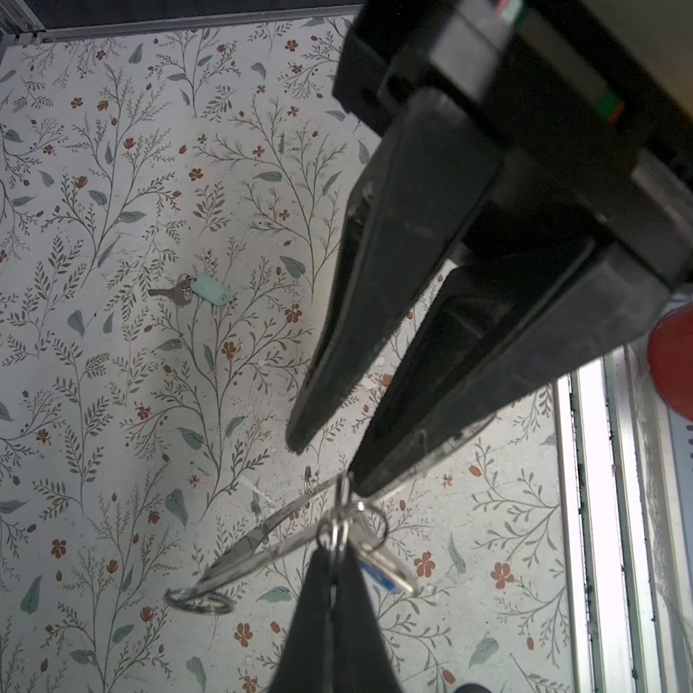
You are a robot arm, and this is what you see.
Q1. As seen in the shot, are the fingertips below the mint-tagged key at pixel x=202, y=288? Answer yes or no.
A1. yes

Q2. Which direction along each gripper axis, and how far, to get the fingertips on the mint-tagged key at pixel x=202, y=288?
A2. left by 0.134 m, then down by 0.049 m, then forward by 0.346 m

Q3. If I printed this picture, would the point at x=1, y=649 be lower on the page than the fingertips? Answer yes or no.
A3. yes

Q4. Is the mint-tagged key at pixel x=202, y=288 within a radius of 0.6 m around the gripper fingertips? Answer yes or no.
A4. yes

